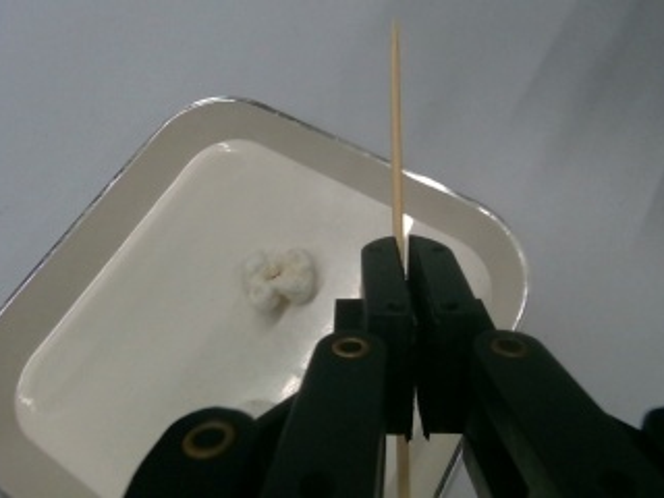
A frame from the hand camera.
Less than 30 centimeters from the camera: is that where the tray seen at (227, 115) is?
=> Yes
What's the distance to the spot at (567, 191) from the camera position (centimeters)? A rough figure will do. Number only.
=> 17
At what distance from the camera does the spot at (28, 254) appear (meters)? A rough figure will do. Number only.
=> 0.19
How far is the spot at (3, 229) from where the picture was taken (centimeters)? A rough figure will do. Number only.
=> 19
